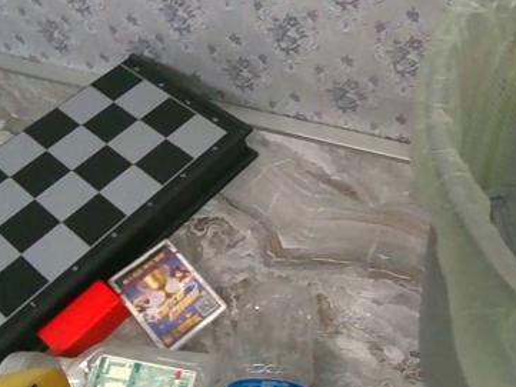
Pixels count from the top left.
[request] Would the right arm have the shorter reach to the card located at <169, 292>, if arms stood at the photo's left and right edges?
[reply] No.
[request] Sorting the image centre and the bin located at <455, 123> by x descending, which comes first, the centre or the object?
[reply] The object.
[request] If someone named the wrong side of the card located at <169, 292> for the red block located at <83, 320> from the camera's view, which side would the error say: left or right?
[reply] Right.
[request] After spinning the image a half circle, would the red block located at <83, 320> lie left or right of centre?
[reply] Right.
